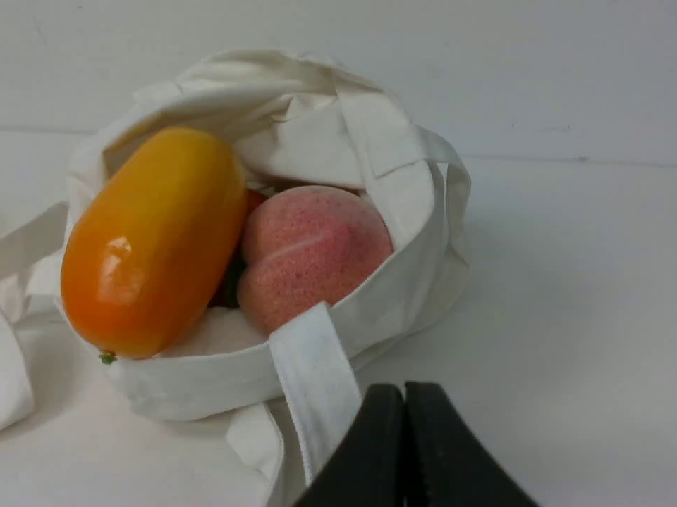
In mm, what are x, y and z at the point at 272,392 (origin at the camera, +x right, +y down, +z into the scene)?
(-30, 64, 295)

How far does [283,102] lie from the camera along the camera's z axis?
14.50 inches

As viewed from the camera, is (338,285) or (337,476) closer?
(337,476)

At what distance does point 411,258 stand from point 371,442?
19.8 cm

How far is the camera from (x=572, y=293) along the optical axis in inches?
15.89

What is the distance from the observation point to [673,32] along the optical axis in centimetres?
46.9

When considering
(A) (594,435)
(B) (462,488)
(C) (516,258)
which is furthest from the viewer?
(C) (516,258)

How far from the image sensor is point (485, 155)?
557mm

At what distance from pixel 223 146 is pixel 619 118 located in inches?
13.93

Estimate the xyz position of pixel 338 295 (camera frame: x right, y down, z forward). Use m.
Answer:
(0.000, 0.019, 0.286)

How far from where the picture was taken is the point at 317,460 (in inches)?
8.49

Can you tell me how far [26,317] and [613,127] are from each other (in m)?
0.46

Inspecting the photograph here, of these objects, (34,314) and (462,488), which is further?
(34,314)

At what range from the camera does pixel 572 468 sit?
0.30 meters

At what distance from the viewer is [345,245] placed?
0.29m

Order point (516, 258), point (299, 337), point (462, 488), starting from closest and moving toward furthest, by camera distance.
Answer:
point (462, 488), point (299, 337), point (516, 258)

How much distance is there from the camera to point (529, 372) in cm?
35.0

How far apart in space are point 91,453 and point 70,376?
0.06 m

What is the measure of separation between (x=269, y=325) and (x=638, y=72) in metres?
0.37

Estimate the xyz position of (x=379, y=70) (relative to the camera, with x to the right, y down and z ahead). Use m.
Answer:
(0.034, -0.149, 0.521)

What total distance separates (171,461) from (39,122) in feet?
1.35

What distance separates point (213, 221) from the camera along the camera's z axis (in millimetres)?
296
